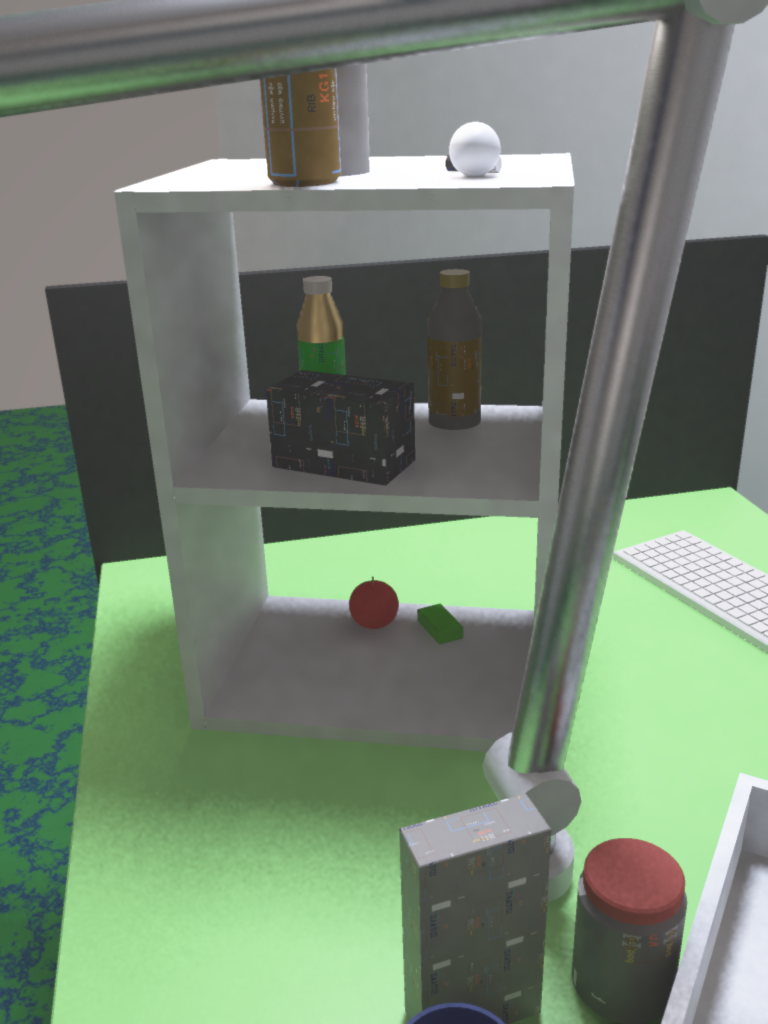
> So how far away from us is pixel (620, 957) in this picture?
68 cm
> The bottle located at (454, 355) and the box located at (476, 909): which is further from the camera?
The bottle
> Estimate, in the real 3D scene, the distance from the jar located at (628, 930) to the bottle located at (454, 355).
57 cm
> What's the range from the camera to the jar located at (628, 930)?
66 cm
